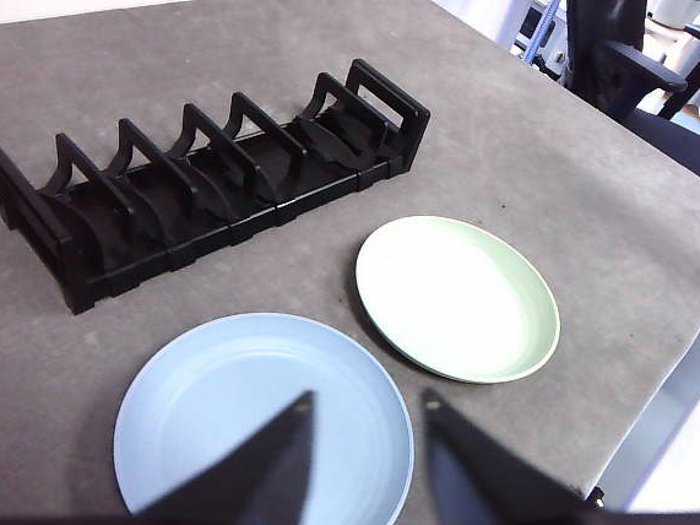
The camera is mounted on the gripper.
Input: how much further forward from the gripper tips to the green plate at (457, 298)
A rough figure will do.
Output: 39 centimeters
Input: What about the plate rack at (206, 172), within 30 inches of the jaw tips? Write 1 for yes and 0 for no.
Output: 1
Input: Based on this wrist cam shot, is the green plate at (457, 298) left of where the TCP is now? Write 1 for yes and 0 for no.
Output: 0
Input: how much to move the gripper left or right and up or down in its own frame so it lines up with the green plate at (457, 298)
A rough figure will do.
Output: 9 centimeters to the right; 12 centimeters down
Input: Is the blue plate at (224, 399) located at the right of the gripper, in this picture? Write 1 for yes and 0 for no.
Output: 0
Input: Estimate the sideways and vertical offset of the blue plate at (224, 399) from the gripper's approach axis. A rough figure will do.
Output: 11 centimeters to the left; 14 centimeters down
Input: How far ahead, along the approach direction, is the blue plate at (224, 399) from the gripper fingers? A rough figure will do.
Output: 24 centimeters
